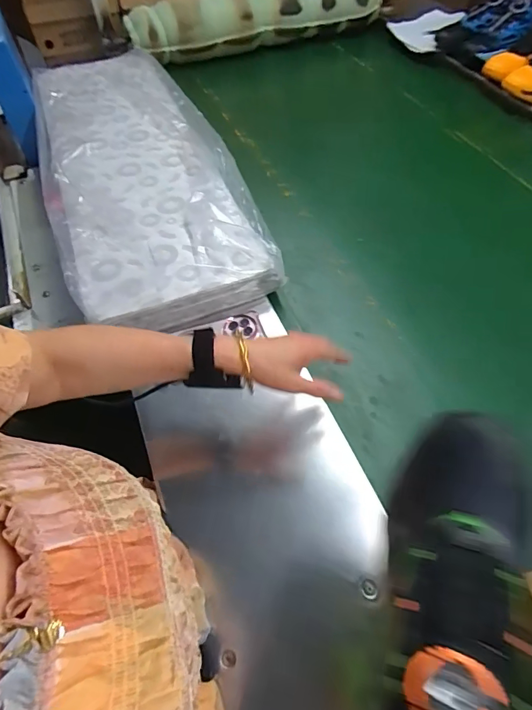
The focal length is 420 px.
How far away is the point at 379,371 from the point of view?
622 mm

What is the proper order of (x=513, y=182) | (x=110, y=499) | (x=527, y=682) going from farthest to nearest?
(x=513, y=182)
(x=110, y=499)
(x=527, y=682)

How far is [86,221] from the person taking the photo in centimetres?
71.6

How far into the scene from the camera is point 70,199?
0.758 meters

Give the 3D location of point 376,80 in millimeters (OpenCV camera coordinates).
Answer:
(304, -756, 1168)

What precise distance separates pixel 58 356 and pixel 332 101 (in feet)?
3.734

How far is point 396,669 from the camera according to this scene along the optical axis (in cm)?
23.8

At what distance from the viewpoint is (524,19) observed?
1070 mm

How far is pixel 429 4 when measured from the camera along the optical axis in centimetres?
130.4

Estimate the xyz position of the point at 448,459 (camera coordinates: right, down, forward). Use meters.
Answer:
(0.131, 0.075, 0.305)

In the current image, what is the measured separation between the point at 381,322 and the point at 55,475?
53.1 cm

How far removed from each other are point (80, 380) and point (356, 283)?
1.594 ft

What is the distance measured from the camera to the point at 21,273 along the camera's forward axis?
83.0 cm

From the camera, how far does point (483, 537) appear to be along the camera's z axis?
0.261 metres

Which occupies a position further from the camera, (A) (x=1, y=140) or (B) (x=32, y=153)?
(A) (x=1, y=140)

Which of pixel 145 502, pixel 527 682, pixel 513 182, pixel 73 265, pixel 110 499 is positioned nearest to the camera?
pixel 527 682

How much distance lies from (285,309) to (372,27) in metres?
1.131

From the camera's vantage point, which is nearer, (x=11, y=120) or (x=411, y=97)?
(x=11, y=120)

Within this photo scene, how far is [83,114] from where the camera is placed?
37.13 inches

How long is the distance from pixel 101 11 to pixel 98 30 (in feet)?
0.172

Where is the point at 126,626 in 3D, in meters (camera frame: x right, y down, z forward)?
(-0.077, 0.150, 0.235)

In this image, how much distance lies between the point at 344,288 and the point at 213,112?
0.694 m

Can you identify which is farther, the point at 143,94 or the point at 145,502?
the point at 143,94
